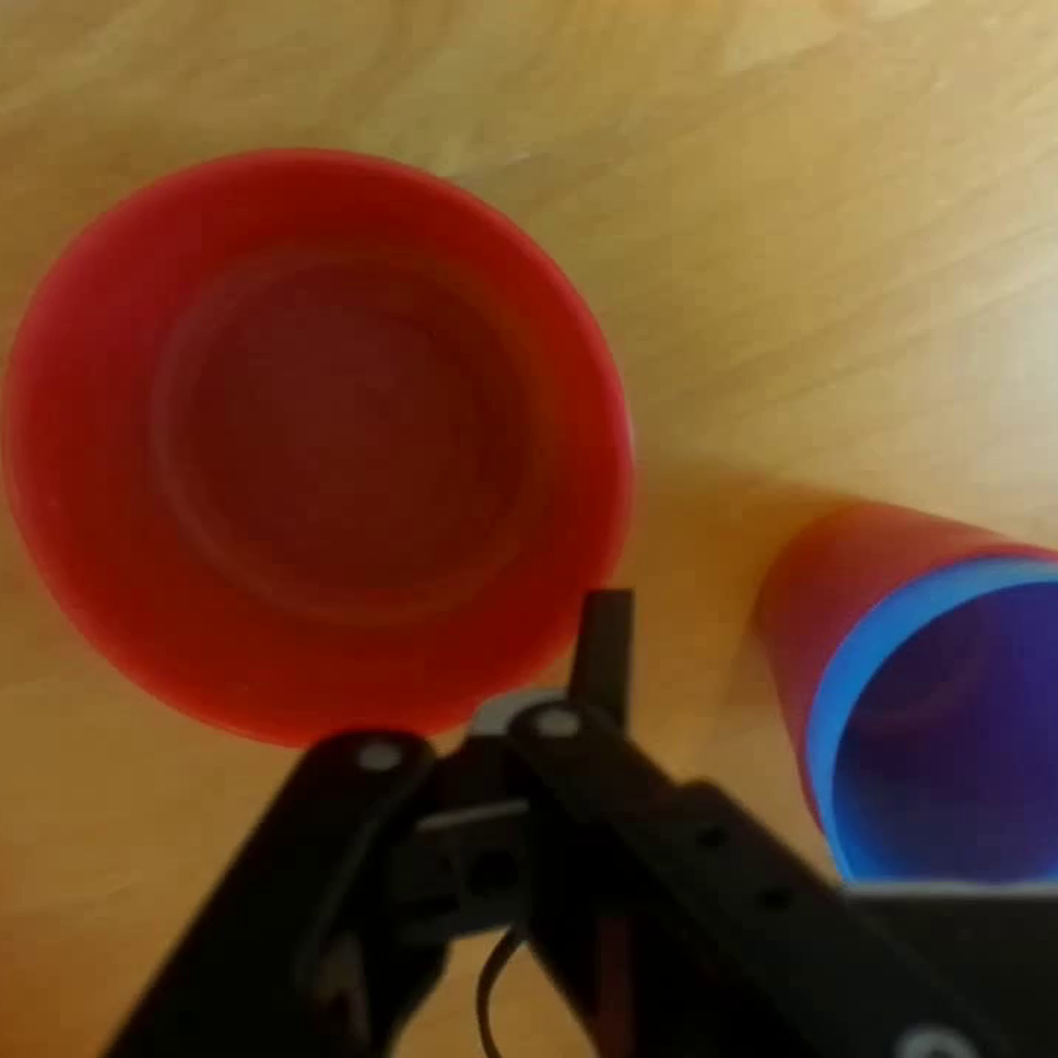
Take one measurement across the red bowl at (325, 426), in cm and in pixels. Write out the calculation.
Actual size ≈ 11.8 cm
Edges: (6, 477), (626, 414)
Size in pixels = √((626 − 6)² + (477 − 414)²) = 623 px
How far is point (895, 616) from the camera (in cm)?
19.6
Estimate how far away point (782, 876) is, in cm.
8.9
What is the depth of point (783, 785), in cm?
30.1
